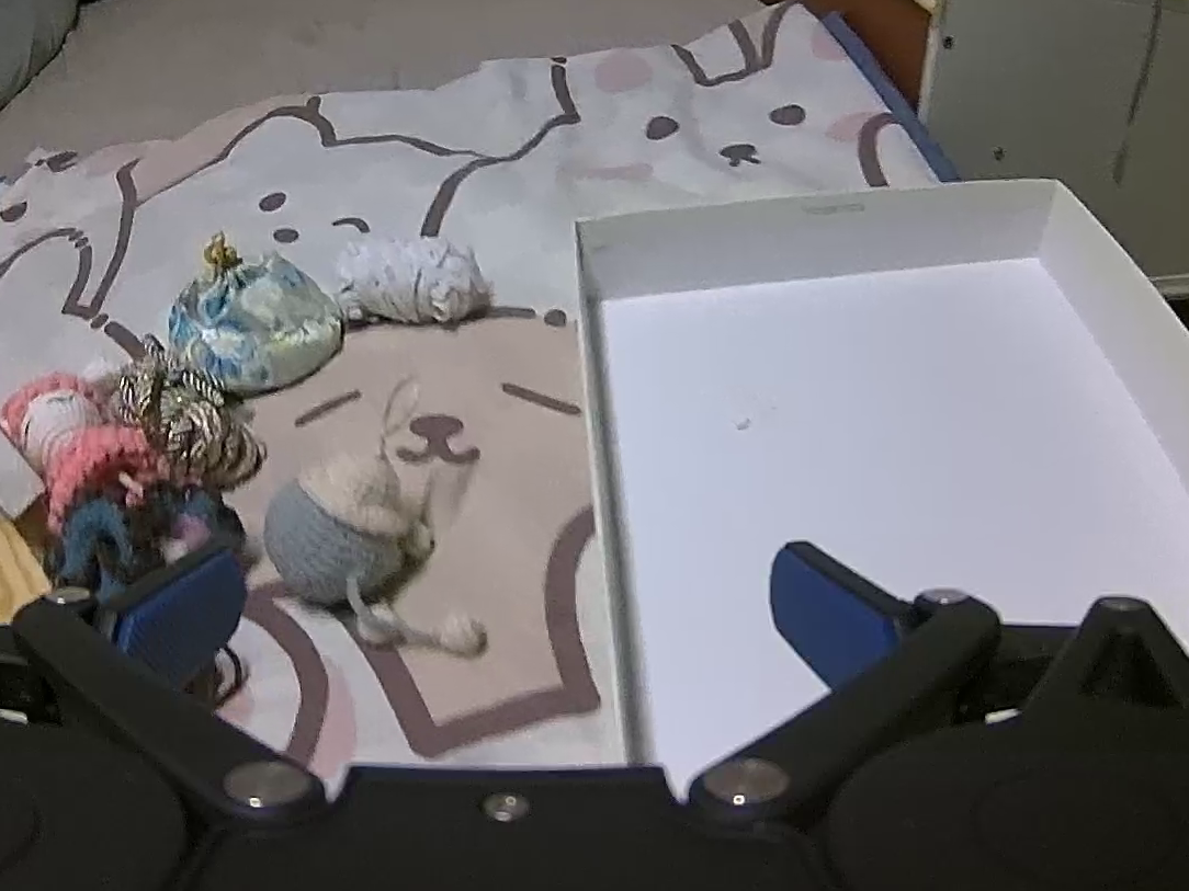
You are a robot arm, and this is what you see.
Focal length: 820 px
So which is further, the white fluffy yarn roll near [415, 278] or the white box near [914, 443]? white fluffy yarn roll
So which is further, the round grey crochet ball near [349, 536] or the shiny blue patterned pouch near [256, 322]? shiny blue patterned pouch
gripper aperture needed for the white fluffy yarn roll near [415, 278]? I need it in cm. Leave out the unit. 4.2
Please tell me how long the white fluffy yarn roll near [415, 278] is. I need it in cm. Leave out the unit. 7.9
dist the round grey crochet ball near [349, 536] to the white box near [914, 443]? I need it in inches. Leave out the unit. 9.1
